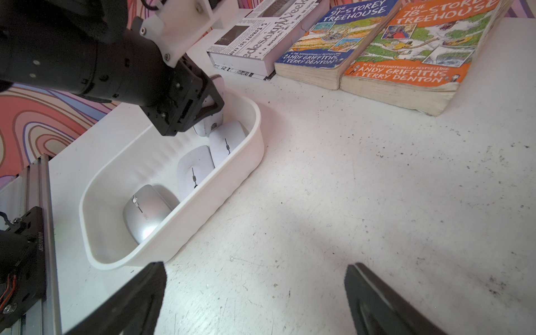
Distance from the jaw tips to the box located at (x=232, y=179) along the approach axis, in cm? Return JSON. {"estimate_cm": 14.3}
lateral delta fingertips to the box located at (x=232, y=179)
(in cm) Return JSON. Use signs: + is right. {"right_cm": -3.6}
